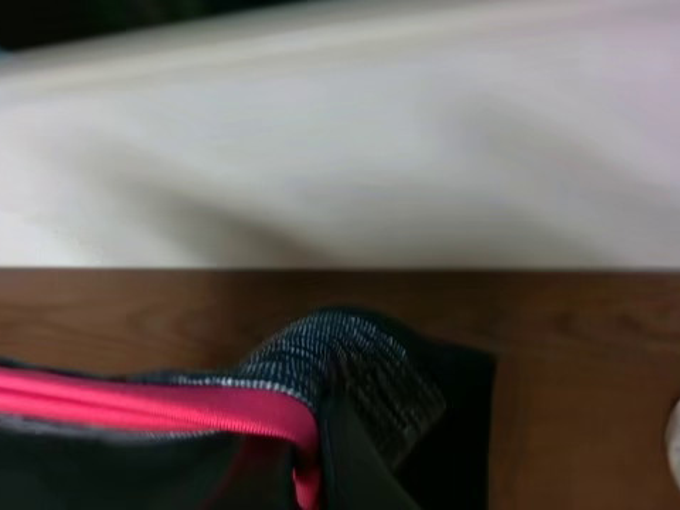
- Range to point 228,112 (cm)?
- 47.9 centimeters
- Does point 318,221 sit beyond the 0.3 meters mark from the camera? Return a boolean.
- true
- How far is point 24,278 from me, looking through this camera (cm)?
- 82.1 centimeters
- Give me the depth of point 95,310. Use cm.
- 74.5 centimeters
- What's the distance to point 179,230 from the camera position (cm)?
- 67.3 centimeters
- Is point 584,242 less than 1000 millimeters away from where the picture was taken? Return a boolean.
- true
